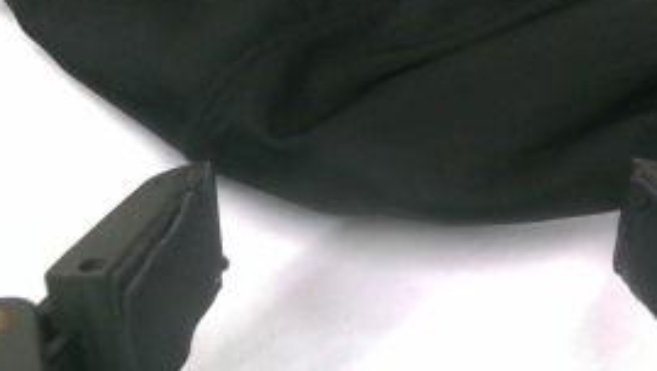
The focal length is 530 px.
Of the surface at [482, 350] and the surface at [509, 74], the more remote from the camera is the surface at [509, 74].
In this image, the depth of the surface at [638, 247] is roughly 8.8 cm.
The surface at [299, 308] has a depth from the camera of 13.5 cm.
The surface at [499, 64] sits 16.3 cm from the camera.
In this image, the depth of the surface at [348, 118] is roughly 15.2 cm.
